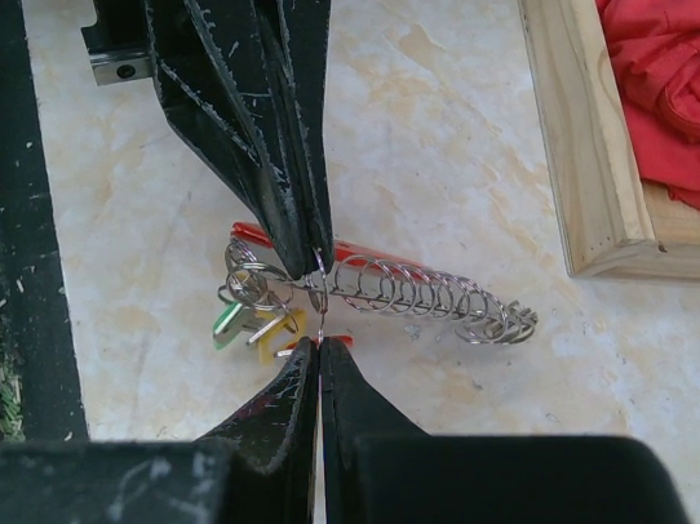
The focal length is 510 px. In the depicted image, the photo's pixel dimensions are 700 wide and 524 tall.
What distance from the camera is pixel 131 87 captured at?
298 millimetres

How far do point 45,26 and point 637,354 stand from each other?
1.311 ft

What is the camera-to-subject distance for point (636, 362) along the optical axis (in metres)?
0.284

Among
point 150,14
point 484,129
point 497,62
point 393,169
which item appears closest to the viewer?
point 150,14

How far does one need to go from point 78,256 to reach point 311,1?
18.8cm

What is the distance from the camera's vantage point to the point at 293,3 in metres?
0.130

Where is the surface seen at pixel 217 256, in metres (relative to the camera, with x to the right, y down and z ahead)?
(-0.070, -0.003, 0.266)

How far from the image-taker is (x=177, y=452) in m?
0.033

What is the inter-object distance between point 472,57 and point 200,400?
28.5 centimetres

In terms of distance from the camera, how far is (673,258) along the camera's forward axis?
272mm

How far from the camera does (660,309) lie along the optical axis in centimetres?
30.0

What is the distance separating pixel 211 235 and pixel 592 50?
24.3cm

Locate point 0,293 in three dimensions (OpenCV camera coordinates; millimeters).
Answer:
(-180, 16, 253)

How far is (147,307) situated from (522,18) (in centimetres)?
32.9

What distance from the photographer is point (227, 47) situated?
12.6 centimetres

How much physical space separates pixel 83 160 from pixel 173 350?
0.394ft

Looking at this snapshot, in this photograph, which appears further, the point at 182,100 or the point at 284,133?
the point at 182,100

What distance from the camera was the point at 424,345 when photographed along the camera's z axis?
0.873 feet

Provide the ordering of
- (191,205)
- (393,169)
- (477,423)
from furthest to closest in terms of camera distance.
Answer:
(393,169) > (191,205) > (477,423)

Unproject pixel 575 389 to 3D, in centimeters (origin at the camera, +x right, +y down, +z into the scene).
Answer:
(12.1, 6.8, 27.1)

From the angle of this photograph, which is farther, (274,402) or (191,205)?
(191,205)

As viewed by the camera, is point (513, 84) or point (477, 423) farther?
point (513, 84)

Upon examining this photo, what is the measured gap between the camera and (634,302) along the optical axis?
29.9cm
